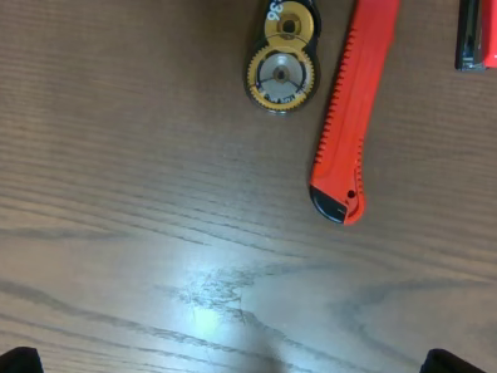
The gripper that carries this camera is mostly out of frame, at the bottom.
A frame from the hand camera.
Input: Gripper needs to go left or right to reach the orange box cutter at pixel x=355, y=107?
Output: Right
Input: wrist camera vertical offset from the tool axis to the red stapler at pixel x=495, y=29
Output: Up 72 millimeters
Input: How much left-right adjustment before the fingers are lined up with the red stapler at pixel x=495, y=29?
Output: Right 140 millimeters
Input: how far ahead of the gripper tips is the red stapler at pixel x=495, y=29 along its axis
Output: 163 millimeters
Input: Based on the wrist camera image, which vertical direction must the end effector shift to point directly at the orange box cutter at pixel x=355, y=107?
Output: Up
